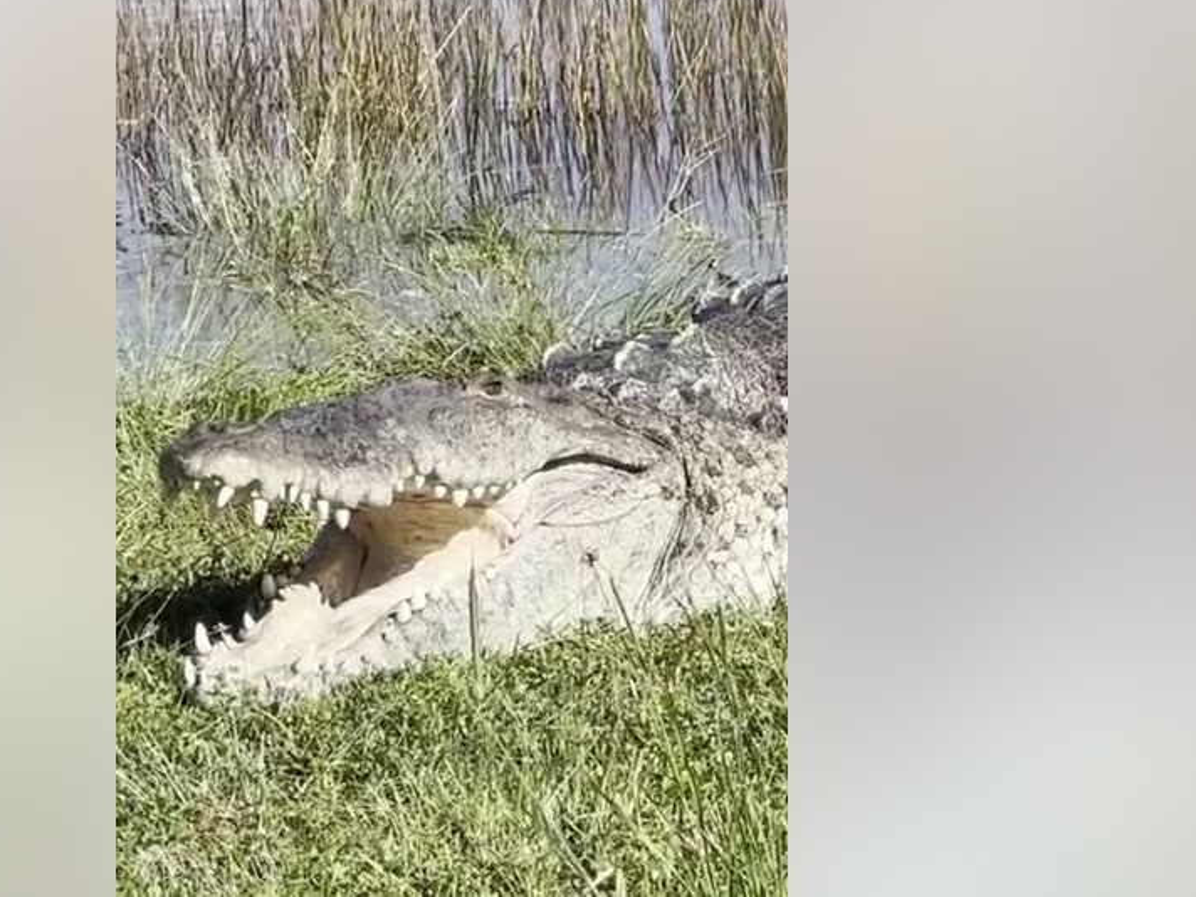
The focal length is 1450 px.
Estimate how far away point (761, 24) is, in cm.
169.3
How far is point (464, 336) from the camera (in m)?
1.753
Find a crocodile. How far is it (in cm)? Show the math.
Position in the image: (509, 499)
Edges: (194, 627), (781, 422)
Apparent size = √((781 - 194)² + (627 - 422)²) = 622 px
Actual size ≈ 75.0 cm
Depth = focal length × actual size / apparent size = 1450 × 75.0 / 622 = 174.8 cm
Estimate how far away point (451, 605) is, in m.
1.749
